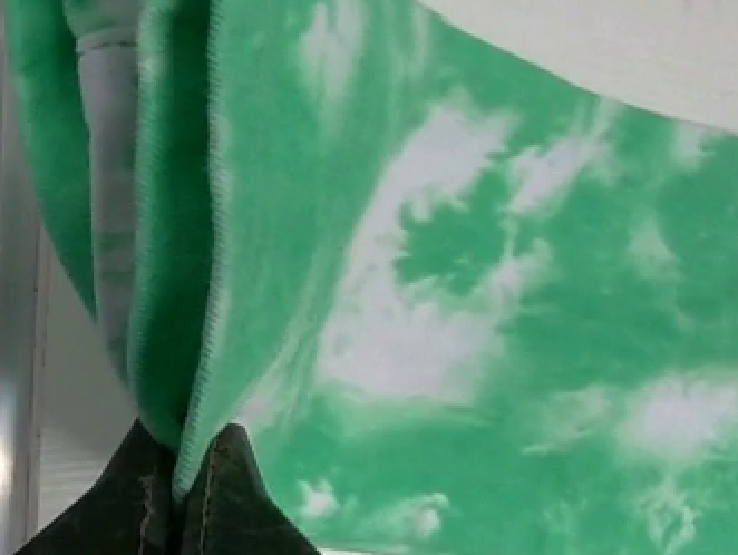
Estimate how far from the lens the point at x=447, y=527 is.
309 mm
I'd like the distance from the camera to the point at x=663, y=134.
329 mm
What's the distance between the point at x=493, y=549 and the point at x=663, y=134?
158 mm
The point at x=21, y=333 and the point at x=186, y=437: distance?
142 mm
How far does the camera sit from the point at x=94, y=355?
247 mm
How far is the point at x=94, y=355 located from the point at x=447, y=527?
140 mm
